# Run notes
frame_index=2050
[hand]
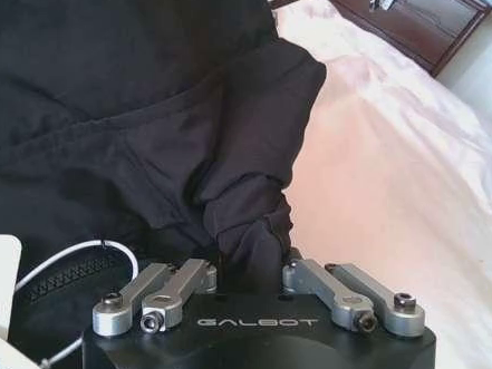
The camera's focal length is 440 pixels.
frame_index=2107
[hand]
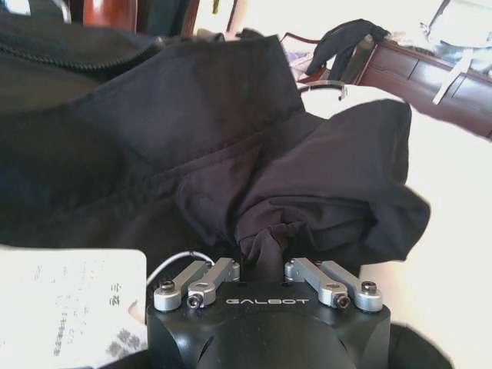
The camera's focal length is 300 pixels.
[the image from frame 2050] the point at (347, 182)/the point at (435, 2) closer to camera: The point at (347, 182).
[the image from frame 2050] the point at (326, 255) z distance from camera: 0.355 metres.
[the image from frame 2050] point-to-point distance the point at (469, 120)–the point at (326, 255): 0.901 metres.
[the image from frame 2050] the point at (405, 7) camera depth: 2.538 metres.
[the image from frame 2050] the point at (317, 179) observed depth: 0.437 metres.
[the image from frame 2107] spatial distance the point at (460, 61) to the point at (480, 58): 0.129 metres.
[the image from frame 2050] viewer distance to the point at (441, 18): 2.478 metres.
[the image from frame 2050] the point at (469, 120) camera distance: 1.086 metres.
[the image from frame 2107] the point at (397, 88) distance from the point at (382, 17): 0.923 metres.
